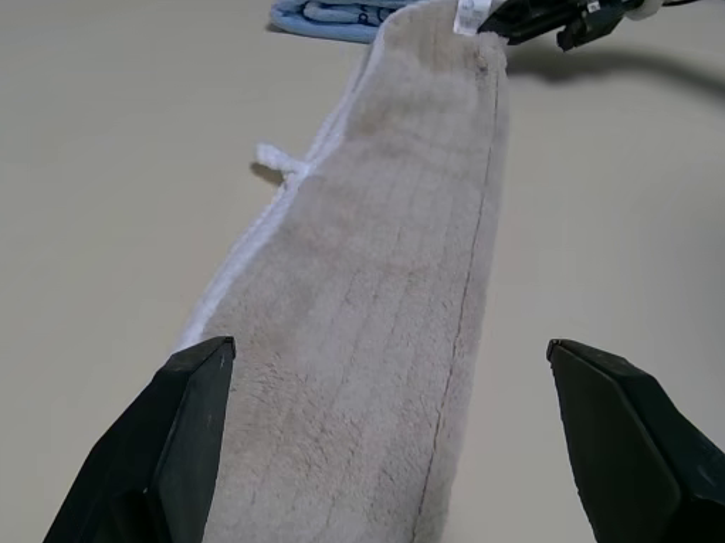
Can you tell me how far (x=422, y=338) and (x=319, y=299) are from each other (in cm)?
4.9

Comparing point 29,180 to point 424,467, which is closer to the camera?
point 424,467

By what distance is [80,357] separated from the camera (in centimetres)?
23.5

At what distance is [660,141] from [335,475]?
36.1 cm

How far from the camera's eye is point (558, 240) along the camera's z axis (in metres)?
0.322

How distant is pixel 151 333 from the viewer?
0.813ft

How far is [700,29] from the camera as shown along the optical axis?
1.997ft

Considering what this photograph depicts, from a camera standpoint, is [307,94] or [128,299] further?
[307,94]

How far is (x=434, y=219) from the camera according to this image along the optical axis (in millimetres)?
315

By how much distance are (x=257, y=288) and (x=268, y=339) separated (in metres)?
0.031

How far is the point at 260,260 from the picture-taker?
0.270 m

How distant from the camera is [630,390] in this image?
0.093m

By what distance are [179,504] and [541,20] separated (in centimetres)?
48.1

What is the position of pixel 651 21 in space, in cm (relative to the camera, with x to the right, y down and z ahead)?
(30.7, -26.5, 61.8)

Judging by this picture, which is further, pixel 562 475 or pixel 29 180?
pixel 29 180

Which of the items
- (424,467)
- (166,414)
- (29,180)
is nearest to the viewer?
(166,414)

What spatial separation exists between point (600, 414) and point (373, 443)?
0.396ft

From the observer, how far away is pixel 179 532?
80mm

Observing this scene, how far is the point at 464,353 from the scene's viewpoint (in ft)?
0.815

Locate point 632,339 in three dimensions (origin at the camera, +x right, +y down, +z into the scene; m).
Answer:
(0.127, 0.033, 0.268)

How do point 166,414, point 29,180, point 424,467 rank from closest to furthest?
1. point 166,414
2. point 424,467
3. point 29,180

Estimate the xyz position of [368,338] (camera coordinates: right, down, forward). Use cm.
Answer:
(0.2, 2.9, 24.3)

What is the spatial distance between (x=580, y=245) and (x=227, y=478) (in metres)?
0.230
